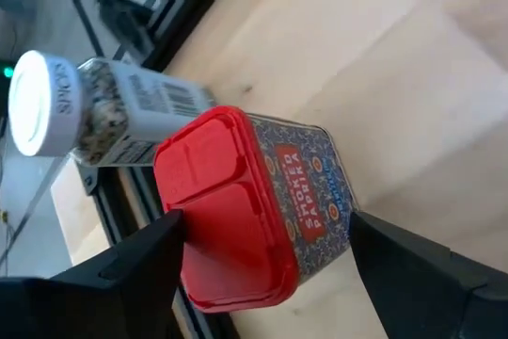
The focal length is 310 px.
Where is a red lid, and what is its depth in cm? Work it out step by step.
Pixel: (241, 266)
Endpoints: (191, 124), (252, 307)
Apparent size = √((252 - 191)² + (307 - 124)²) = 193 px
Actual size ≈ 6.1 cm
Depth = focal length × actual size / apparent size = 310 × 6.1 / 193 = 9.8 cm
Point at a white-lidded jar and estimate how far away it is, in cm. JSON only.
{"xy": [98, 109], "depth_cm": 14.2}
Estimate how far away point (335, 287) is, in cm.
15.8
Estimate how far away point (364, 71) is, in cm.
14.4
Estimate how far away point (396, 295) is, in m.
0.079
